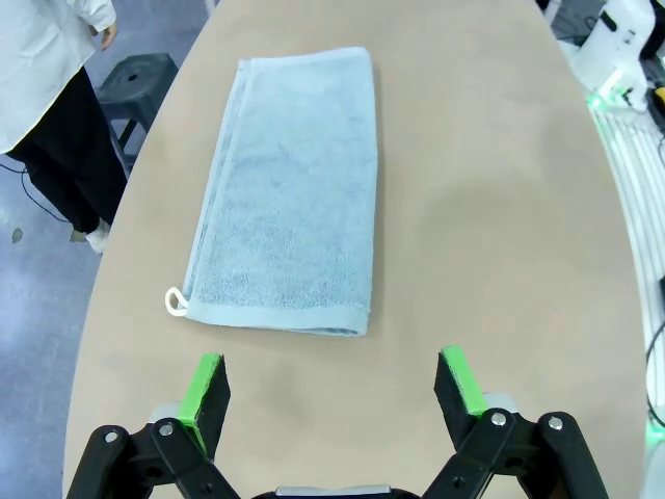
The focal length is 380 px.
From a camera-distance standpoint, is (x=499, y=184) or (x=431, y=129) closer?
(x=499, y=184)

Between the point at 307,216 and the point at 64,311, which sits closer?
the point at 307,216

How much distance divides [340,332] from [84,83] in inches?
33.19

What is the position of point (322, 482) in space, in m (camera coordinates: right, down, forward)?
(-0.007, 0.186, 0.271)

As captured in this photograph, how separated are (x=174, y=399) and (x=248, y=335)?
9.1 cm

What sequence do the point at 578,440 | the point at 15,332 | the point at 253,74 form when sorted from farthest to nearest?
1. the point at 15,332
2. the point at 253,74
3. the point at 578,440

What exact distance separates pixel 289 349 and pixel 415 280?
0.422 ft

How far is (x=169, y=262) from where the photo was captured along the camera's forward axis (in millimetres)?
347

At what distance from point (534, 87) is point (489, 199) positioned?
22.8 cm

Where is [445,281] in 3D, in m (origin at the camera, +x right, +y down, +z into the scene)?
(0.105, 0.023, 0.337)

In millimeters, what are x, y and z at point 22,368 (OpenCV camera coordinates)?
(-1273, 462, 1127)

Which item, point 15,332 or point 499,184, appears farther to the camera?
point 15,332

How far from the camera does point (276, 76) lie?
0.441m

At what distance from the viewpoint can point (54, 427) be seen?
1.047 m

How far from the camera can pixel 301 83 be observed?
43.2 cm

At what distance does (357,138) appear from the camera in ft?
1.303

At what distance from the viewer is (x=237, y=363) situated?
31.1 cm

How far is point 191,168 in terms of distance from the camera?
1.280ft

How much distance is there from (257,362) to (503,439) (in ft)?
0.836

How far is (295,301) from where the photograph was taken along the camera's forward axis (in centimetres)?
32.5

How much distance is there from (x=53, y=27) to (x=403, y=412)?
0.887 m

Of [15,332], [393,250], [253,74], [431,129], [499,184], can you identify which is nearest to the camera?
[393,250]

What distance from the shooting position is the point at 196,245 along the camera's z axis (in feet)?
1.155
